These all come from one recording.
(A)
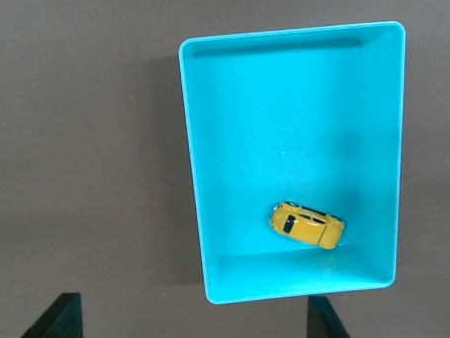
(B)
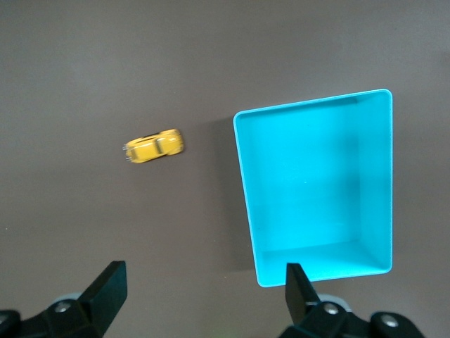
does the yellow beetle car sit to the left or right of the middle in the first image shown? Right
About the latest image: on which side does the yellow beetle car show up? Left
